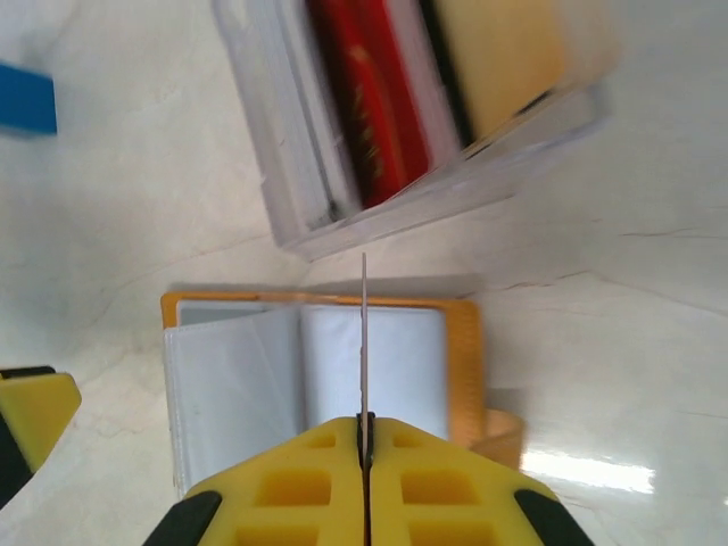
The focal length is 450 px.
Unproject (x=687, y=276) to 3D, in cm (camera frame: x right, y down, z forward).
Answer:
(10.7, 0.1, 14.4)

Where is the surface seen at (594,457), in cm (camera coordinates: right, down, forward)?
(8.5, 6.6, 16.0)

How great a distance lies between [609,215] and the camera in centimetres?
15.1

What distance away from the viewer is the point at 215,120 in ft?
0.690

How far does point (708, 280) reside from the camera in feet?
0.466

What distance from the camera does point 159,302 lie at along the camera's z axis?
9.22 inches

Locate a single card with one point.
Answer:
(364, 330)

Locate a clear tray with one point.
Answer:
[287,149]

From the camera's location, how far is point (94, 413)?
26.2cm

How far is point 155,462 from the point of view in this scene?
0.808 feet

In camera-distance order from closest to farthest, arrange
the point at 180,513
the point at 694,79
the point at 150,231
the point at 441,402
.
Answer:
1. the point at 180,513
2. the point at 694,79
3. the point at 441,402
4. the point at 150,231

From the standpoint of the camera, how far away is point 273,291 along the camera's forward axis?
0.206 metres

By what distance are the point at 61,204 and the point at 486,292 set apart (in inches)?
9.54

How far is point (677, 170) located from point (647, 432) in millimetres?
89

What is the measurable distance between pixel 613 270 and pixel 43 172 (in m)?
0.300

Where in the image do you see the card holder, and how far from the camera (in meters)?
(461, 353), 0.165 meters

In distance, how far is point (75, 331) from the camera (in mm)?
262

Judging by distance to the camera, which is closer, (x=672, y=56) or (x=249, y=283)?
(x=672, y=56)

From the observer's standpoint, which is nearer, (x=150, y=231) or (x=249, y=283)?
(x=249, y=283)

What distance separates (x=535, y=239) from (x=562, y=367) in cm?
4.8
